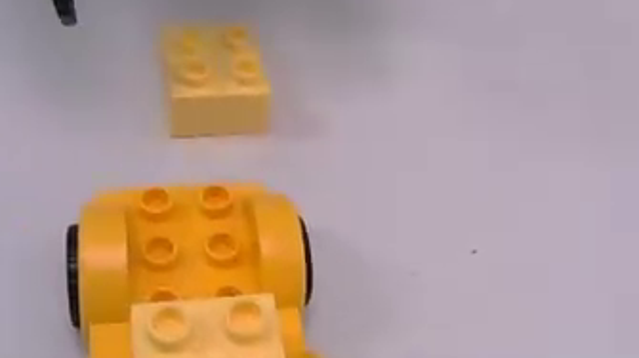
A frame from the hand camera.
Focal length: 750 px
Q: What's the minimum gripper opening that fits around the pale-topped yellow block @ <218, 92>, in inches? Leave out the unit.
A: 1.2
